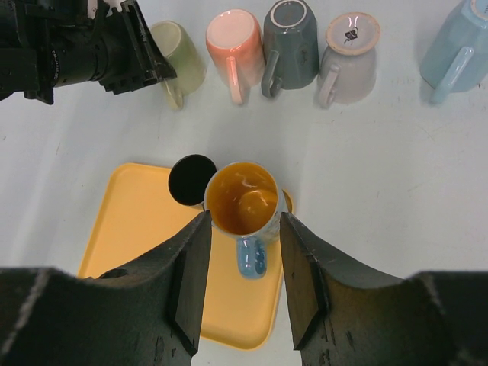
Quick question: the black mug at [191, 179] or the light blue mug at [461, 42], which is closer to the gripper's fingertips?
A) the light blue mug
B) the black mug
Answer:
B)
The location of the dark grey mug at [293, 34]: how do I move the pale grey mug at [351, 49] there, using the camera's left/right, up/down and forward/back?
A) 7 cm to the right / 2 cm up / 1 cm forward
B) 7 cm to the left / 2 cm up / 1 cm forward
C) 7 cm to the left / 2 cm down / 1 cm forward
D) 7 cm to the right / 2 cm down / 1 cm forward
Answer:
B)
